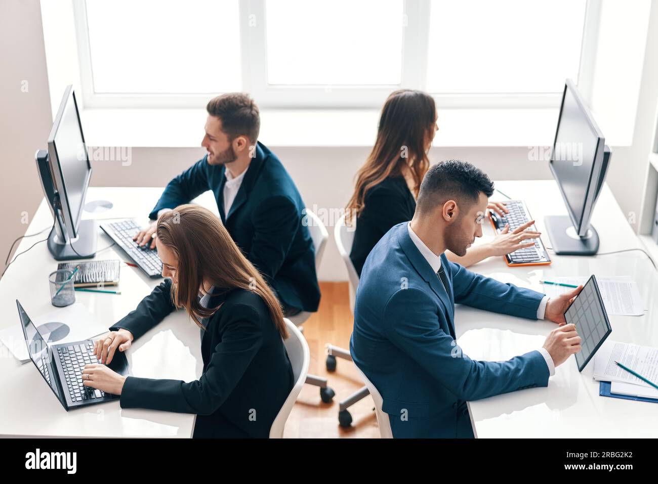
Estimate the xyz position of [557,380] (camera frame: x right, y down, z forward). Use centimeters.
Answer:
(66, 40, 207)

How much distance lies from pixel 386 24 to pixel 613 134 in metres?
1.37

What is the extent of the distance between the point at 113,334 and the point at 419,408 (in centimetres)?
97

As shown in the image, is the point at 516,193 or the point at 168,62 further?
the point at 168,62

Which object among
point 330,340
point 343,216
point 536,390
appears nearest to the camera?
point 536,390

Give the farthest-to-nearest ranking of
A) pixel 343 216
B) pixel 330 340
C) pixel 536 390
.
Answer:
pixel 330 340, pixel 343 216, pixel 536 390

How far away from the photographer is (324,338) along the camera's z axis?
11.9 ft

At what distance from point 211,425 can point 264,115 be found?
238cm

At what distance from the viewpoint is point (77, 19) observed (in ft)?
12.9

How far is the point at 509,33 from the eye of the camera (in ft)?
13.2

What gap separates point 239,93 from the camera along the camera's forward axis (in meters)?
2.88

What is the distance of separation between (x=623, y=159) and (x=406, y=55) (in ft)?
4.31

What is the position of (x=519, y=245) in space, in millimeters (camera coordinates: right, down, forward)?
(718, 13, 2680)

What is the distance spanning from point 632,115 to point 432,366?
7.83 ft

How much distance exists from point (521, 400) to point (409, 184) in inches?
48.4

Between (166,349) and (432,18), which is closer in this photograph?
(166,349)

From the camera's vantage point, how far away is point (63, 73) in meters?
3.78

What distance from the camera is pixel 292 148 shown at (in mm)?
3789

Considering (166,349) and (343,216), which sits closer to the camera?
(166,349)

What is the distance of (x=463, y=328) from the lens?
2.31 metres

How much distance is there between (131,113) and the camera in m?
4.11

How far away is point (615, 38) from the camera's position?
381 centimetres
